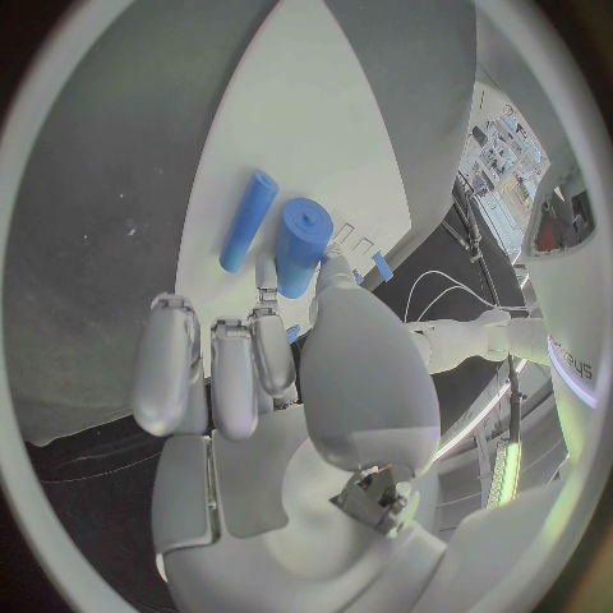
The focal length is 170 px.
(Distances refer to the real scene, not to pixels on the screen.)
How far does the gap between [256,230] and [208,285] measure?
59 millimetres

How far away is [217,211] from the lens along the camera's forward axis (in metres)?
0.08

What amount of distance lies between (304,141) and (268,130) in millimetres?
21

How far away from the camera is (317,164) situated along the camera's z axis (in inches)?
3.53

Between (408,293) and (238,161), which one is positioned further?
(408,293)

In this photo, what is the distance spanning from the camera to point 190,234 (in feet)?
0.26

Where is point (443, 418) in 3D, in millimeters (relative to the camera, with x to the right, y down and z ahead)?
(856, 540, 733)

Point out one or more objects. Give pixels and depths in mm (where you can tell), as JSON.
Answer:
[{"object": "thick blue cylinder", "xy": [302, 244]}, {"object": "slim blue rod", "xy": [247, 221], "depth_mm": 79}]

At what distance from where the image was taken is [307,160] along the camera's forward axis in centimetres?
8.4

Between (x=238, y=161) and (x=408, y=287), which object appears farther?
(x=408, y=287)

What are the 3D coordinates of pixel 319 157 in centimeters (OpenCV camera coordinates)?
(1.1, -7.0, 8.7)

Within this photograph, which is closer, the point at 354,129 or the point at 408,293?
the point at 354,129

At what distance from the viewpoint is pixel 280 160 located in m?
0.08

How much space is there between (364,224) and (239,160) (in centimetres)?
15.7

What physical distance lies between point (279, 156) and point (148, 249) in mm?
81

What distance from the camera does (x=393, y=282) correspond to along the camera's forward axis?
70.5 centimetres

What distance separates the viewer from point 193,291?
0.11 metres

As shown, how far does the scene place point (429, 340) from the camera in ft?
1.12
